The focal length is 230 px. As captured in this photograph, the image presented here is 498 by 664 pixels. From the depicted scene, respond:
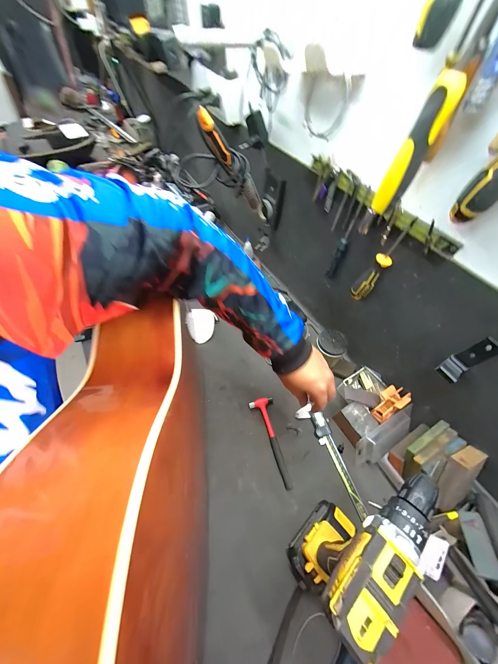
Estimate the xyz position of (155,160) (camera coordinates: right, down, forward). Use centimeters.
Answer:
(-29.0, -53.1, 69.8)

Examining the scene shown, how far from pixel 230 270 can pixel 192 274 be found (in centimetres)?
4.3

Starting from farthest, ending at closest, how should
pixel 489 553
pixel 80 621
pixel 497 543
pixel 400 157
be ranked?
pixel 497 543 > pixel 489 553 > pixel 400 157 > pixel 80 621

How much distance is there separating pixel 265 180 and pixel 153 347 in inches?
20.82

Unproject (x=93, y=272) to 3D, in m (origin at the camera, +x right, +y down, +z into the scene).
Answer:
(-0.131, -0.050, 0.190)

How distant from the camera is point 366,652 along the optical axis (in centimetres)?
20.7

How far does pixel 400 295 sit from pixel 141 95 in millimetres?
1304

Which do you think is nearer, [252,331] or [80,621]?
[80,621]

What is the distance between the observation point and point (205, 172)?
502 millimetres

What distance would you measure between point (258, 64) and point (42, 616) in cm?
71.9

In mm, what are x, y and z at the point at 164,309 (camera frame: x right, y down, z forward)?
(-108, -29, 288)

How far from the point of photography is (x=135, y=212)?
0.20m

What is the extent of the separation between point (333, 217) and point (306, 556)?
1.950 ft

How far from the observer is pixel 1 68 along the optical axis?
61.97 inches

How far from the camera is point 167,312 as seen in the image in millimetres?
286

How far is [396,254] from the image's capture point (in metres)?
0.37

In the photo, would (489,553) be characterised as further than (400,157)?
Yes

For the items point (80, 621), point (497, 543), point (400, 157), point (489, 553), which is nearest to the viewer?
point (80, 621)

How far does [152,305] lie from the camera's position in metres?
0.29

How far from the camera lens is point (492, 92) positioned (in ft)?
0.71

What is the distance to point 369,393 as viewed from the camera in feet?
1.64

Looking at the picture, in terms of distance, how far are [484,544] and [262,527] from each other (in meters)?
0.32

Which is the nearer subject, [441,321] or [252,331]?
[252,331]
